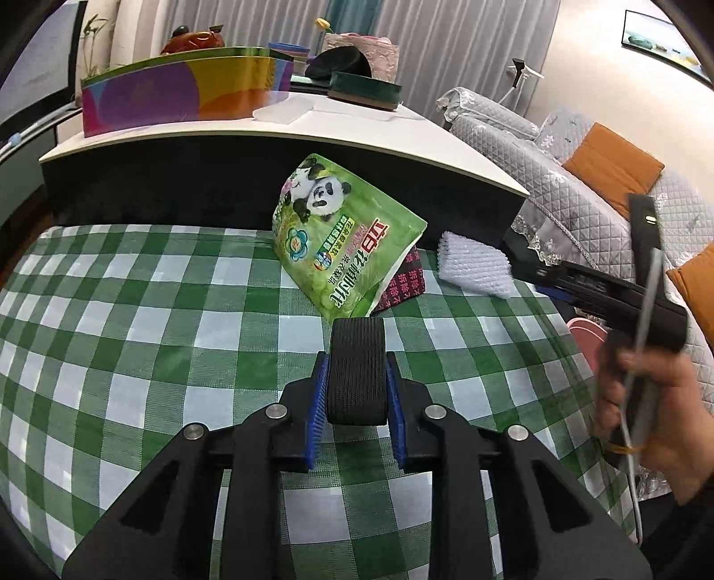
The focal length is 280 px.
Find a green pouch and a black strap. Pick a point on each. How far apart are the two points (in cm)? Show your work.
Green pouch: pixel (343, 232), depth ≈ 18.6 cm
Black strap: pixel (355, 369), depth ≈ 10.8 cm
Gap in the image plane ≈ 7.3 cm
Depth gap = 18.6 − 10.8 = 7.8 cm
Distance = √(gap in the image plane² + depth gap²) = √(7.3² + 7.8²) = 10.7 cm
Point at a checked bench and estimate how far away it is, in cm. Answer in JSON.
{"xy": [134, 312], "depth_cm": 15.6}
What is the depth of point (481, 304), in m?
0.252
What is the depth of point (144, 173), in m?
0.183
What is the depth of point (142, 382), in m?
0.126
